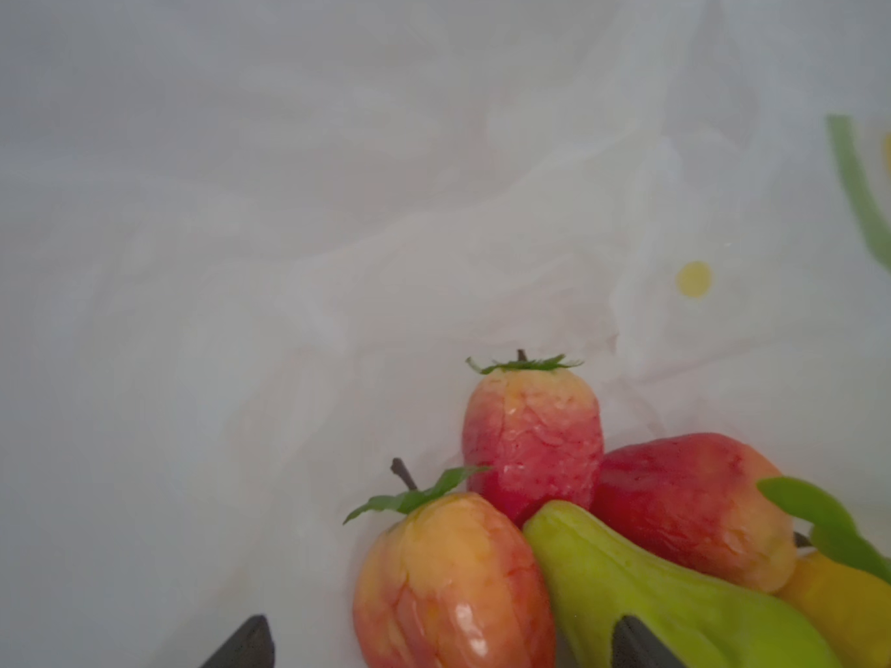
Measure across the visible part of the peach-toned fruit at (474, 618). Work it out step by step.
Physical size: about 6.3 cm
Edge pixels: (352, 618), (553, 618)
Size in the image = 553 - 352 = 201 px
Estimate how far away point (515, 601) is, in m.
0.123
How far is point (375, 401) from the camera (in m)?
0.209
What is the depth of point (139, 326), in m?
0.219
